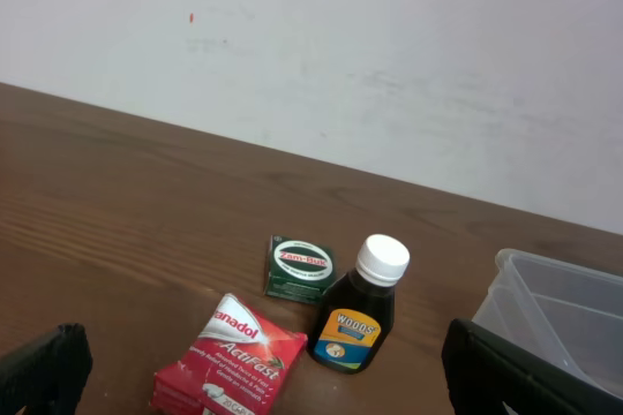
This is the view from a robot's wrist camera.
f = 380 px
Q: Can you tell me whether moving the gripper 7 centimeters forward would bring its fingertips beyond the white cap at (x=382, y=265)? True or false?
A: False
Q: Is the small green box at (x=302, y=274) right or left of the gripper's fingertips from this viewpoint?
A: right
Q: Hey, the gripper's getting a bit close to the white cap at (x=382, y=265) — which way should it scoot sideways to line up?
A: right
